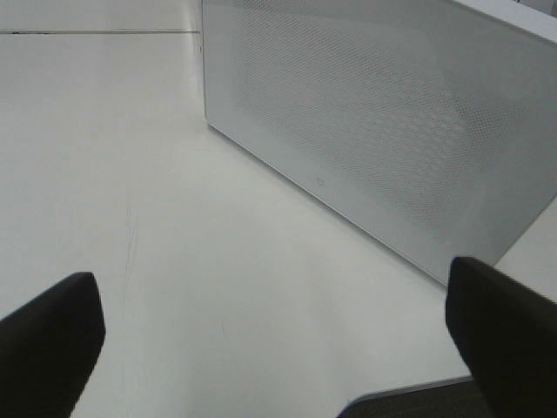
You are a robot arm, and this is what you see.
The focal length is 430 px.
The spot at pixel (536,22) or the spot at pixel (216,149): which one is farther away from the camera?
spot at pixel (216,149)
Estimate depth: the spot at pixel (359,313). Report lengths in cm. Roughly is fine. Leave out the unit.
39
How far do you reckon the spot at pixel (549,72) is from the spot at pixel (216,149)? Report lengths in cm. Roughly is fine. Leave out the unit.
35
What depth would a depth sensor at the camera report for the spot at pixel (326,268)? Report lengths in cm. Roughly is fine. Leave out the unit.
42
